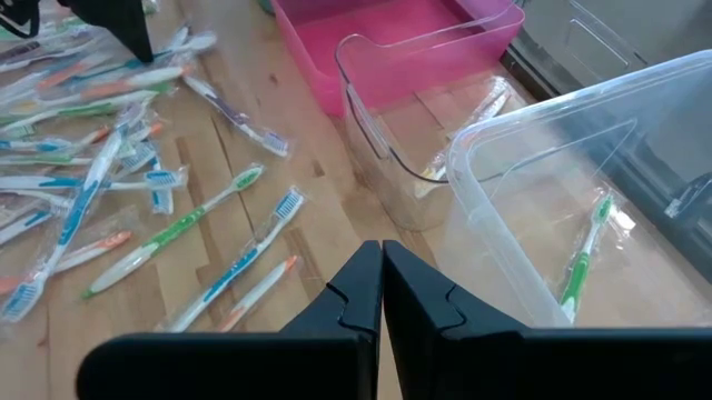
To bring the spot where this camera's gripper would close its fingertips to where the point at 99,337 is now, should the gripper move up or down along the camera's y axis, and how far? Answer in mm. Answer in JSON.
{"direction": "down", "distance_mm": 93}

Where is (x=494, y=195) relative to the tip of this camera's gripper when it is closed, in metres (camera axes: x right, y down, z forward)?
(0.105, -0.021, 0.187)

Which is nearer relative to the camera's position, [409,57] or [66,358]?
[66,358]

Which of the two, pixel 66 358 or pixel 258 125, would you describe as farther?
pixel 258 125

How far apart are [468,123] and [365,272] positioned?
0.365 metres

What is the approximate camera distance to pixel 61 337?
0.286 meters

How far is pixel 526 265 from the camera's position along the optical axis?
18.0 cm

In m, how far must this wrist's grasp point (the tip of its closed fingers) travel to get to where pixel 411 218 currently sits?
0.245

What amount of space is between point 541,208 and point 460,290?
0.330 m

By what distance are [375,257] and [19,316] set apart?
347mm

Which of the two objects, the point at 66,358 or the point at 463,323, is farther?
the point at 66,358

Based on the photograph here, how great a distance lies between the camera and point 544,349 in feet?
0.116

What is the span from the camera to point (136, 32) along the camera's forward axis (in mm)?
382

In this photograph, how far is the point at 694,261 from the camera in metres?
0.332

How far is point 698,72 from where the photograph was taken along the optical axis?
257 millimetres

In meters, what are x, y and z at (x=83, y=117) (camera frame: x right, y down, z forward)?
(-0.296, -0.089, 0.394)

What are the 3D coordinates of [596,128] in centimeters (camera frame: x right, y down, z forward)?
(18.5, -5.3, 27.2)

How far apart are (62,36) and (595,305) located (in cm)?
66.4

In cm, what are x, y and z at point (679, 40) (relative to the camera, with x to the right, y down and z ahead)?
(26.8, -13.0, 29.5)

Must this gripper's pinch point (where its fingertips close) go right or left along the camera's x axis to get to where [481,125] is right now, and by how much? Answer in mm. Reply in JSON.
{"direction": "right", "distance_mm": 64}

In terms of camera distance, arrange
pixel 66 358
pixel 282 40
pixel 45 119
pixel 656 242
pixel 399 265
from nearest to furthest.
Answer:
1. pixel 399 265
2. pixel 66 358
3. pixel 656 242
4. pixel 45 119
5. pixel 282 40

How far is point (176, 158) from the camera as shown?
1.230ft

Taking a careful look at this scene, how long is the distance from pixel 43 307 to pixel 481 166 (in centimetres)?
36.3

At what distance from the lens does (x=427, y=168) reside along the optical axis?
0.377 metres

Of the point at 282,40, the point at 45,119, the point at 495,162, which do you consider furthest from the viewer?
the point at 282,40

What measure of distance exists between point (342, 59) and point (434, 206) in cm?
16.2

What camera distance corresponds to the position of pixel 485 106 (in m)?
0.417
